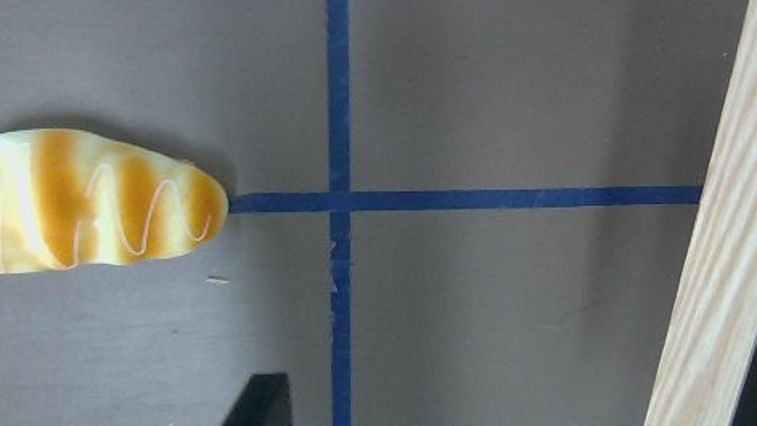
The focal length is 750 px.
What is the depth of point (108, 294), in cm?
33.2
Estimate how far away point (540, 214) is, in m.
0.36
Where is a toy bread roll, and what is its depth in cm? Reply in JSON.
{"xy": [37, 200], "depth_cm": 28.4}
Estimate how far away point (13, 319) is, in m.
0.33
